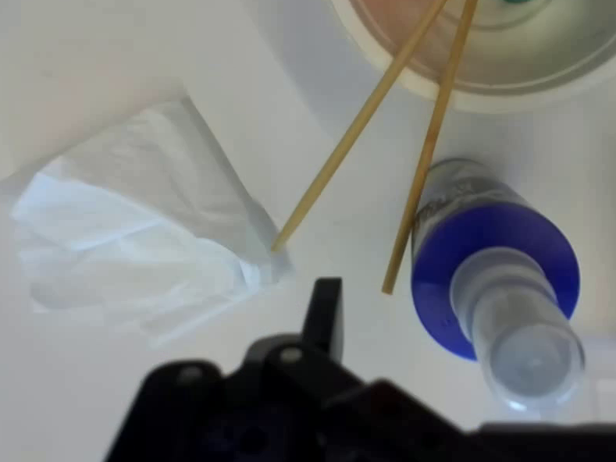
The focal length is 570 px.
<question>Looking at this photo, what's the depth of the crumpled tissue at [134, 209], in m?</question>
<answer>0.301 m</answer>
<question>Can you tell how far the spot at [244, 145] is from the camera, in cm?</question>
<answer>31.0 cm</answer>
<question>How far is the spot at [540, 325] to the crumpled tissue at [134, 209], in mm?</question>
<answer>222 mm</answer>
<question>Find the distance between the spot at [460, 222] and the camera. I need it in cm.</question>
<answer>19.1 cm</answer>
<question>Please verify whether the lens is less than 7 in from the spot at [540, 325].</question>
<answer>Yep</answer>
